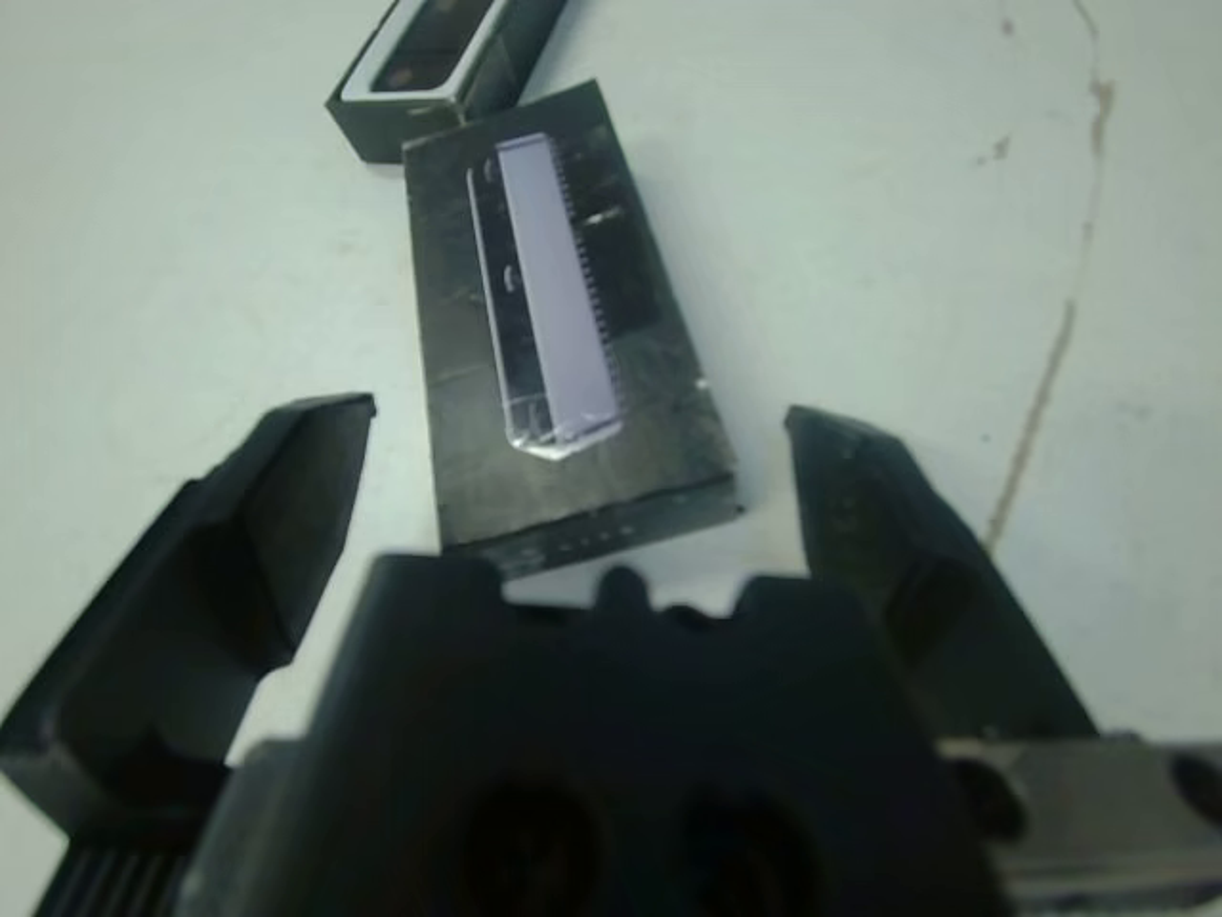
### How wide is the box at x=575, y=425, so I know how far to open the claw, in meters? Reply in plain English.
From the image, the width of the box at x=575, y=425 is estimated at 0.052 meters.

